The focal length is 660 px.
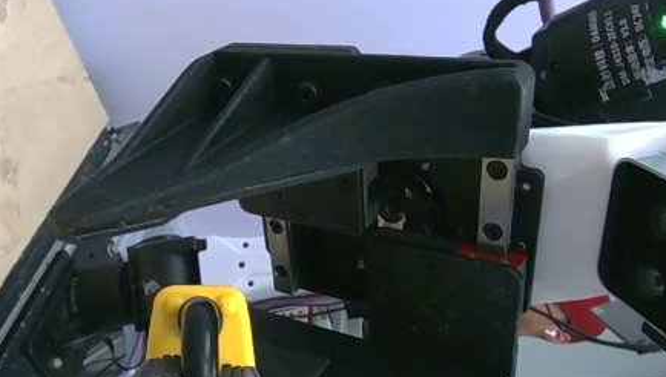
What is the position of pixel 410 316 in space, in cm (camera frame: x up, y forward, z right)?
(-4.4, 22.8, 2.6)

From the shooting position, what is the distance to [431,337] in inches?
8.95

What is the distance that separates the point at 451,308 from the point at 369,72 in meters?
0.082

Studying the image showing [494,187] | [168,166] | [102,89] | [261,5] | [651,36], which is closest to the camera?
[168,166]

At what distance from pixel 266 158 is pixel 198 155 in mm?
18

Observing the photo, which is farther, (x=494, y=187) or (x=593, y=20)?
(x=593, y=20)

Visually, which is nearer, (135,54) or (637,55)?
(637,55)

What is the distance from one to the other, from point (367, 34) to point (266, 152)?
2.100 feet

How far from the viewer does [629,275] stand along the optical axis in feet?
0.653

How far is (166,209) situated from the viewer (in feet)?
0.525

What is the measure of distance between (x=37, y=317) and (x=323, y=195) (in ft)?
1.420

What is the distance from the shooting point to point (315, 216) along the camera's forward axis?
23.1cm

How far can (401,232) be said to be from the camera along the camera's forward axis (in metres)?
0.228

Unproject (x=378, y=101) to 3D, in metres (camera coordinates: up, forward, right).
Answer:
(0.021, 0.174, 0.011)

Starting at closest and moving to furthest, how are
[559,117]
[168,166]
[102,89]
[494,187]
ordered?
[168,166], [494,187], [559,117], [102,89]

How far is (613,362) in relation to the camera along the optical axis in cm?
318.0

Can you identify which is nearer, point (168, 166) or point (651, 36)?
point (168, 166)

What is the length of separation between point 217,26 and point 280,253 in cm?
57.3

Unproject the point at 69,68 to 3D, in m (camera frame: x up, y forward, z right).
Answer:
(0.136, 0.726, -0.296)

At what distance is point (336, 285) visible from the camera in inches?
9.90

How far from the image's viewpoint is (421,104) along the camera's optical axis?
0.575 ft

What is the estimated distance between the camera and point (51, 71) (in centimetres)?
68.6

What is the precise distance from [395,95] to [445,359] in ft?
0.325
